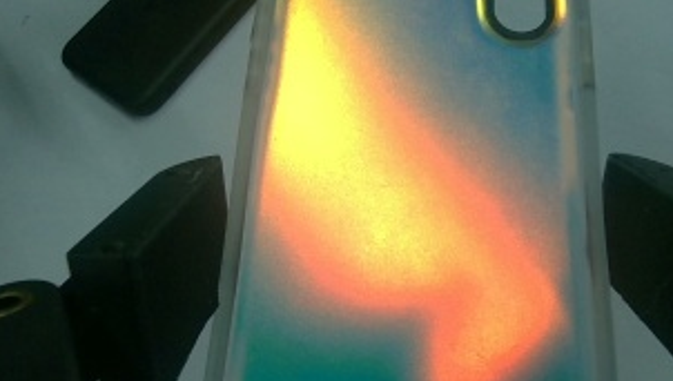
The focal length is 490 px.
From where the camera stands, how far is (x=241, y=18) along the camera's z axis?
0.262 metres

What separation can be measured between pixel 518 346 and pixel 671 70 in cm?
16.9

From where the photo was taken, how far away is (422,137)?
3.38 inches

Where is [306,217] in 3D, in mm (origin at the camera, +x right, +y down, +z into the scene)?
(-5, 5, 85)

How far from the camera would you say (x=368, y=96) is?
0.089 m

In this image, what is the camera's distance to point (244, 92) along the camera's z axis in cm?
24.5

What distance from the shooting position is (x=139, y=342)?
7.3 centimetres

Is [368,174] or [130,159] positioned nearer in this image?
[368,174]

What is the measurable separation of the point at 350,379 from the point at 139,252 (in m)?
0.037

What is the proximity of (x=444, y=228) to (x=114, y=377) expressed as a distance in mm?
56

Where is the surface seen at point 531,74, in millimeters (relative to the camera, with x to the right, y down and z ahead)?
(36, -22, 87)

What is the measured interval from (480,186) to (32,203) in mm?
243

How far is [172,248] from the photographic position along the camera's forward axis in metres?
0.078

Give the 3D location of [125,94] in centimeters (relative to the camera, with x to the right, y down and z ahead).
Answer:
(-10.4, -4.8, 25.1)

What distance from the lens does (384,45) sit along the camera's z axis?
0.300ft

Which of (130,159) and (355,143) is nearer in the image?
(355,143)

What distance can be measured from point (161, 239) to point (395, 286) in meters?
0.037

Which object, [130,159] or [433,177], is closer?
[433,177]

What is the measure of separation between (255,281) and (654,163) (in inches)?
3.09

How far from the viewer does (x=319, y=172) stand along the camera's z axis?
8.7 centimetres

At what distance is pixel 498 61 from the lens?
8.8 centimetres
